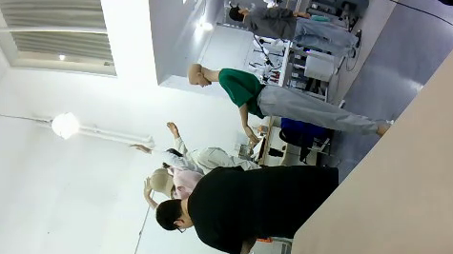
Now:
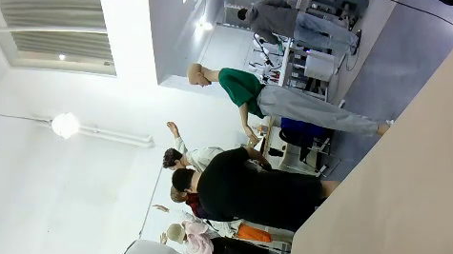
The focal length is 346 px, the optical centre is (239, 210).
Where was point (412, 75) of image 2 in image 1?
[412, 75]
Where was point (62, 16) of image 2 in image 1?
[62, 16]
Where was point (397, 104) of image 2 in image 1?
[397, 104]
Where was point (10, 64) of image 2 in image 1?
[10, 64]
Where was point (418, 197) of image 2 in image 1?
[417, 197]
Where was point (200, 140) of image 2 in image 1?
[200, 140]
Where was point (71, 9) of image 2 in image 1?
[71, 10]
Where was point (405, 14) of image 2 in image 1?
[405, 15]
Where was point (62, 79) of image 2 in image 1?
[62, 79]
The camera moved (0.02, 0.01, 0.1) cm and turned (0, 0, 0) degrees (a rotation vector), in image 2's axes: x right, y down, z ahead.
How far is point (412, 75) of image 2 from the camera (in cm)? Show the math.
In image 1: (412, 75)
Lens distortion: too large to triangulate
Estimated depth ≈ 221.1 cm
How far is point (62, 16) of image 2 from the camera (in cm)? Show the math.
In image 1: (62, 16)
Lens distortion: too large to triangulate
Estimated depth ≈ 311.6 cm
